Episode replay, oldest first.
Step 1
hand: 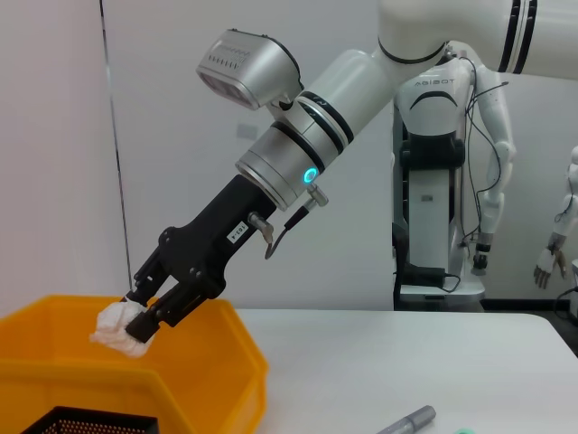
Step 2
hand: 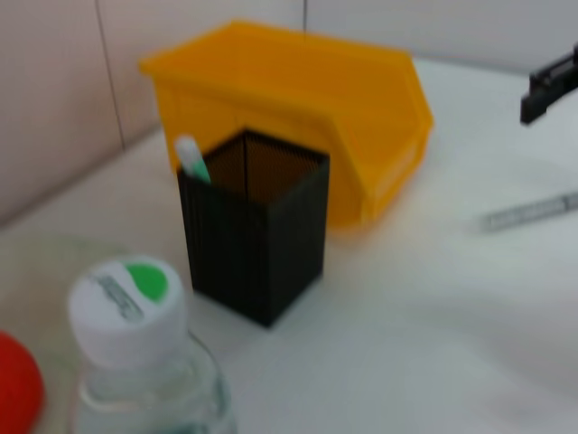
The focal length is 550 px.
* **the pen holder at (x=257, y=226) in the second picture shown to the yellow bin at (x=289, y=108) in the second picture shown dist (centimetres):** 11.5
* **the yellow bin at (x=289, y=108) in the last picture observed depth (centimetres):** 39.9
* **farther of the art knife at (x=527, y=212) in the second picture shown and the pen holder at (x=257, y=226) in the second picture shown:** art knife
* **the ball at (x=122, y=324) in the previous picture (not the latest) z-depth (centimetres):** 44.4
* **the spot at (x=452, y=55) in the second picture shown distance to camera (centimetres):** 78.0
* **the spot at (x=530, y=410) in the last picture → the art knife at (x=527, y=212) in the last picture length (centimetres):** 19.4
